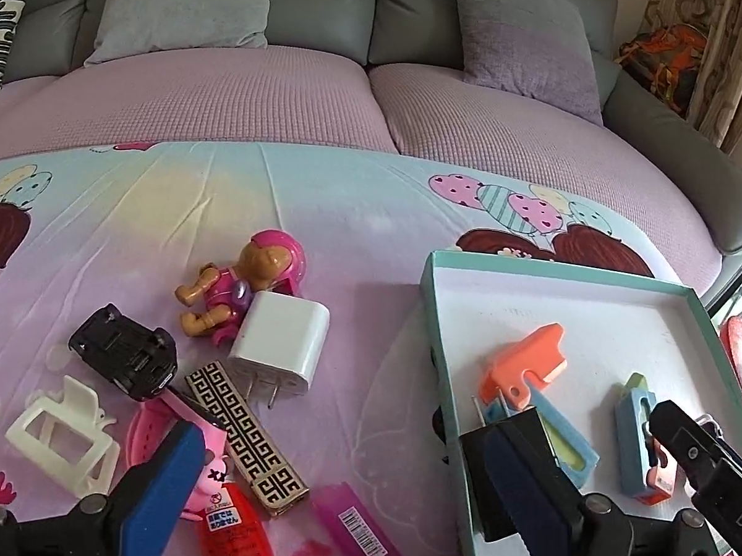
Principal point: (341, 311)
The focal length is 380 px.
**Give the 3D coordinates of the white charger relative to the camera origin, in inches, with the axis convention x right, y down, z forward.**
-1.2, 0.5, 7.1

